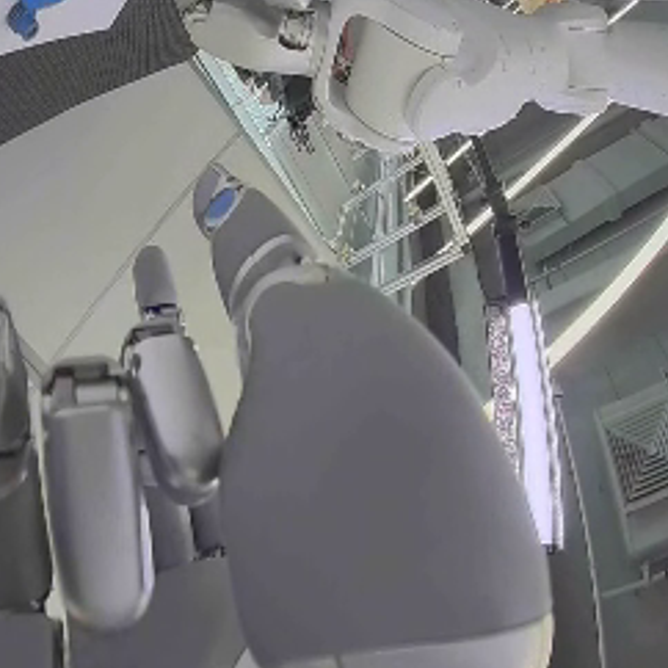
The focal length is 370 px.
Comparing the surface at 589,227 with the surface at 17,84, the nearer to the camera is the surface at 17,84.
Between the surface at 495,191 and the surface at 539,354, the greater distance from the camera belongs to the surface at 495,191.
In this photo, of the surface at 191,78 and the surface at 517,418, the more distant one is the surface at 191,78.
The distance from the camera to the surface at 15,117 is 28.8cm.
